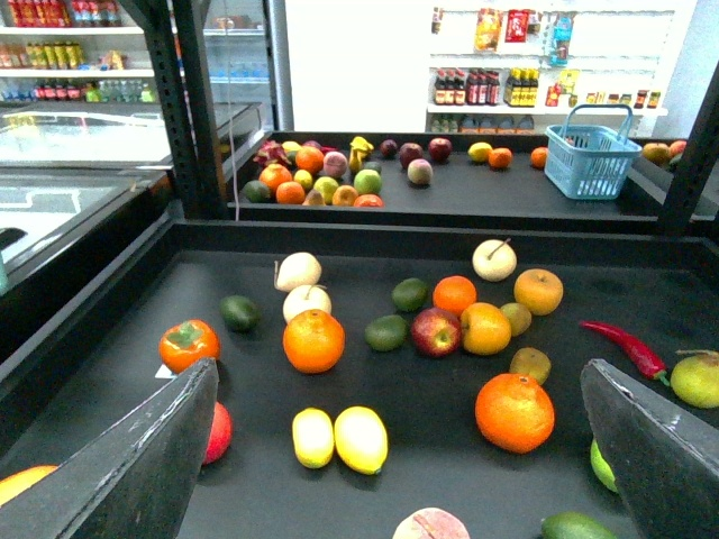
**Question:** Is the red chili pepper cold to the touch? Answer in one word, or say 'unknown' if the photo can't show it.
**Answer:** Unknown

**Question:** Tell me how far into the scene point [438, 184] sits, measured from the camera. (Unit: centimetres) Answer in a sentence.
**Answer:** Point [438, 184] lies at roughly 142.0 centimeters from the camera.

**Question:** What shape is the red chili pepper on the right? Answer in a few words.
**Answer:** Long, thin and tapered

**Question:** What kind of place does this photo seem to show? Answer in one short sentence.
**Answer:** It looks like the produce area of a grocery store.

**Question:** Which is more close to camera, the orange at [314, 339] or the lemon at [360, 437]? Answer in a sentence.
**Answer:** The nearer to the camera, of the orange at [314, 339] and the lemon at [360, 437], is the lemon.

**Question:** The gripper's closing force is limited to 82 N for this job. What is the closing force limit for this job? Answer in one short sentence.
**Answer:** The closing force limit is 82 N.

**Question:** Please report the distance between the lens and point [382, 422]. (Unit: centimetres) Answer in a sentence.
**Answer:** As far as I can tell, point [382, 422] is 62.5 centimeters from the camera.

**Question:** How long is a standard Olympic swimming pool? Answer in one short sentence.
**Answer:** A standard Olympic swimming pool is 50 meters long.

